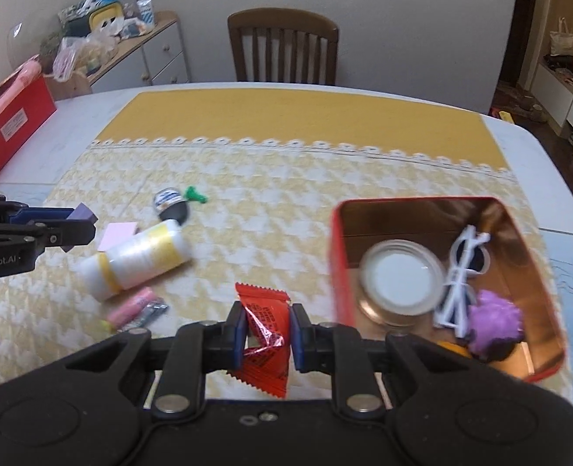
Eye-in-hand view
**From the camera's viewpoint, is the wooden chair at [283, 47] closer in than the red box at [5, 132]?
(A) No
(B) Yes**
(A) No

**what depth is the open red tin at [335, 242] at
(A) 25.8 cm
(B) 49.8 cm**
(A) 25.8 cm

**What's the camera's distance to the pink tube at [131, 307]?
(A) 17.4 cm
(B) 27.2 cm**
(B) 27.2 cm

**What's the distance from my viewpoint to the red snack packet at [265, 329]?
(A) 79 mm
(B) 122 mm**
(B) 122 mm

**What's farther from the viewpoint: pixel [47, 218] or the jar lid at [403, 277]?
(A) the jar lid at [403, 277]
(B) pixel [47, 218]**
(A) the jar lid at [403, 277]

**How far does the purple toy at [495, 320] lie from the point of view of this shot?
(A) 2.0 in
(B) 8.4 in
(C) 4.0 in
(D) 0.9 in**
(B) 8.4 in

